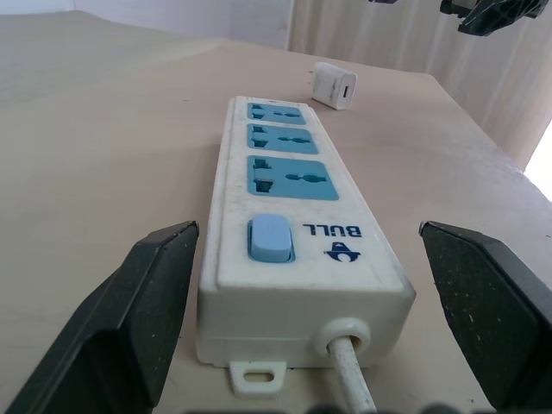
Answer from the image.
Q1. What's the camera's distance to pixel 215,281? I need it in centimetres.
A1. About 8 centimeters

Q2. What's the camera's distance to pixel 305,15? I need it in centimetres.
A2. About 109 centimeters

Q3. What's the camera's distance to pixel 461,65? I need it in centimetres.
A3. About 101 centimeters

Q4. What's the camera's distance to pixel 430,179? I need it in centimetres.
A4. About 23 centimeters

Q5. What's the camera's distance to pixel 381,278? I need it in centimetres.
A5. About 9 centimeters

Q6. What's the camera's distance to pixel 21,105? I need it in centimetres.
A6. About 25 centimeters

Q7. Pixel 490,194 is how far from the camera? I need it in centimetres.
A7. About 22 centimeters

